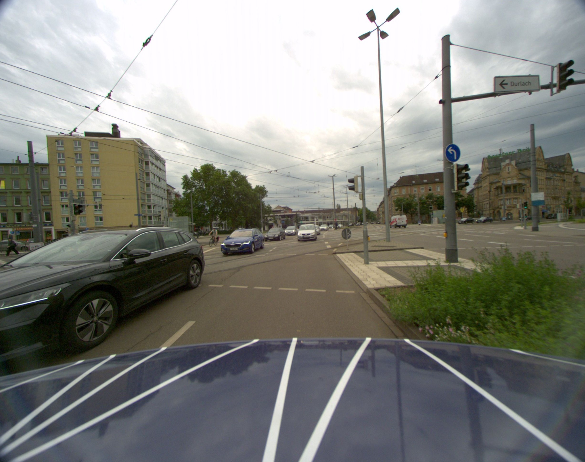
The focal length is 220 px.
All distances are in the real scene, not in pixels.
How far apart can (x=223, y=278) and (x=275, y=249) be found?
8.15m

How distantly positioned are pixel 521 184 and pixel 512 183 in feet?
19.2

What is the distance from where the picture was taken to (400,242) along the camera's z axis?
52.1 feet

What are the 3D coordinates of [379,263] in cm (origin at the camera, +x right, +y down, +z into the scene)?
(331, 124, 828)

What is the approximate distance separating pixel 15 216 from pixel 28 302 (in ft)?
225

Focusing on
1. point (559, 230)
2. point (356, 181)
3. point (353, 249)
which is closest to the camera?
point (356, 181)

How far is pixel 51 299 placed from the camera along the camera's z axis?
2.54m

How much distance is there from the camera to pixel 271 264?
31.6 ft

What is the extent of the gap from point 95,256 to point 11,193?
66720 mm

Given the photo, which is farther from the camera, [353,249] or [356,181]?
[353,249]

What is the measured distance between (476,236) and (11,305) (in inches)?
1005

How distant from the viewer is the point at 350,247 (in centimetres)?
1385

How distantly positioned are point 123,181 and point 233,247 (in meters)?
51.7

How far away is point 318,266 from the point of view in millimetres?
8377

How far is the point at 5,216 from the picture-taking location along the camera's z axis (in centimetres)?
4523

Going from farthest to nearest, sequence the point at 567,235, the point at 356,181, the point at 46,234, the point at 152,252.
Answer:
the point at 46,234 → the point at 567,235 → the point at 356,181 → the point at 152,252

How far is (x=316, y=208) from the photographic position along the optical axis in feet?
187

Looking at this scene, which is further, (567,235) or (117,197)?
(117,197)

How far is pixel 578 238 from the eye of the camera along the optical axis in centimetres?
1469

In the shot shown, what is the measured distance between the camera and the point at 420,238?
18802 mm

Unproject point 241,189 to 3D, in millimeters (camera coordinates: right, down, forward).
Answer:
(-15062, -12136, 63837)

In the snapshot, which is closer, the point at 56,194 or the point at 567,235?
the point at 567,235

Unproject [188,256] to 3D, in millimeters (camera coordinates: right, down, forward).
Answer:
(-2633, 645, 5568)
